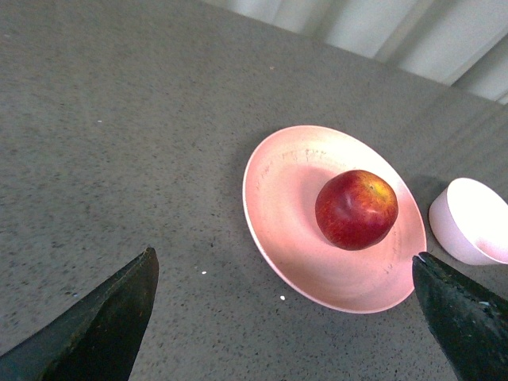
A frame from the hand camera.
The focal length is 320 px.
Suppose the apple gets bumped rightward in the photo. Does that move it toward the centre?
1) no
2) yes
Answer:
1
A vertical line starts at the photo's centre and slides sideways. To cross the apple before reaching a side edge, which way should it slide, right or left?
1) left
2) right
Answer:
2
